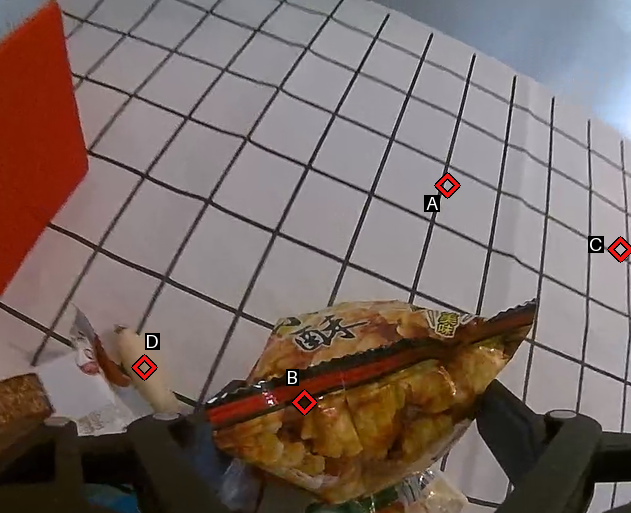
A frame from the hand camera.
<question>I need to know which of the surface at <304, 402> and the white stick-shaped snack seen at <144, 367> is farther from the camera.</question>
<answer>the white stick-shaped snack seen at <144, 367></answer>
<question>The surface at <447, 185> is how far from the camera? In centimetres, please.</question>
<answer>28.8 cm</answer>
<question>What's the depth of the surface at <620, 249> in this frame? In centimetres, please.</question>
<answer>30.3 cm</answer>
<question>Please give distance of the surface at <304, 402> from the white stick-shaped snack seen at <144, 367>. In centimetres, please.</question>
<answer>9.9 cm</answer>
